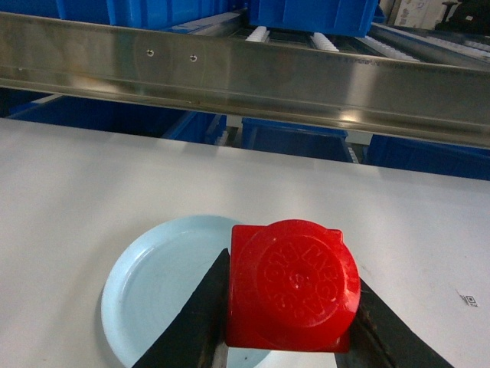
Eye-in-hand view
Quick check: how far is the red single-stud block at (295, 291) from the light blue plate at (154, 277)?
My estimate is 28.7 cm.
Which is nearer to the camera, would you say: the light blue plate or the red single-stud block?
The nearer one is the red single-stud block.
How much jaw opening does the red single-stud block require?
About 3.0 cm, judging by the image.
